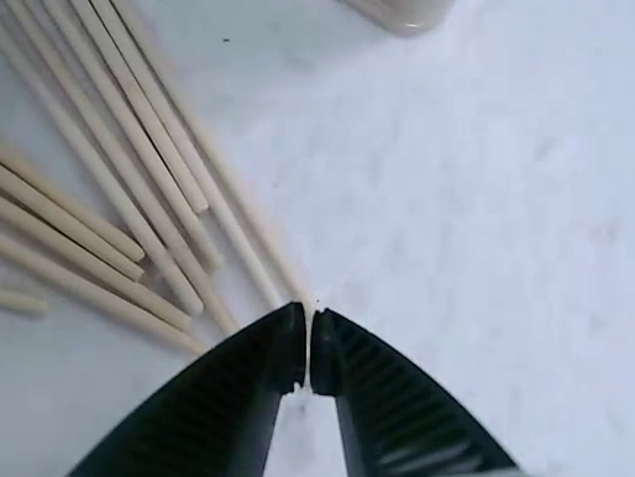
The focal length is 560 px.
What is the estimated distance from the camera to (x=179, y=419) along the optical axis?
0.315 feet

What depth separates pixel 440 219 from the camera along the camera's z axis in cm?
19.9

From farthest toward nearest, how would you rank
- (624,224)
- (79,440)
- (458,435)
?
(624,224)
(79,440)
(458,435)

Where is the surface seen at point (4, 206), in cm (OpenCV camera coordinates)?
(-9.6, -1.0, 17.4)

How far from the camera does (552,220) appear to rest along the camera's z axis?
0.206 m

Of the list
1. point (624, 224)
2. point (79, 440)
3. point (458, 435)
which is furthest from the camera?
point (624, 224)

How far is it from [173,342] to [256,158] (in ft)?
0.220

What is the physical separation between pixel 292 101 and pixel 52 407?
0.125m

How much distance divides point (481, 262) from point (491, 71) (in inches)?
2.90

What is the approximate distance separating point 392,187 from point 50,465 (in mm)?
140

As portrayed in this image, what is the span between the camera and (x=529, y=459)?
188 millimetres

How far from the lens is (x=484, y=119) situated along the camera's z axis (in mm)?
209

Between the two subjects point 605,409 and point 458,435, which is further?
point 605,409

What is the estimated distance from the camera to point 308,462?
0.583ft

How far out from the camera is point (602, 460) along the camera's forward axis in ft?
0.630

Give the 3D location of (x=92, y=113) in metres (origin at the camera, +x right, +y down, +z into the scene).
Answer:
(-0.074, -0.041, 0.186)

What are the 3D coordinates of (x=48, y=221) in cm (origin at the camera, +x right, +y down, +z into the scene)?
(-8.4, -0.5, 17.8)

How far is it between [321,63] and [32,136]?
10.0cm

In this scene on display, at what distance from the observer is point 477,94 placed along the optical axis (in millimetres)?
210

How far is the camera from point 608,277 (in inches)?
8.07

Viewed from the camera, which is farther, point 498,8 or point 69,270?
point 498,8

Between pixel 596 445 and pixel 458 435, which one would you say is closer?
pixel 458 435

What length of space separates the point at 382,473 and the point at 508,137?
15.8 cm
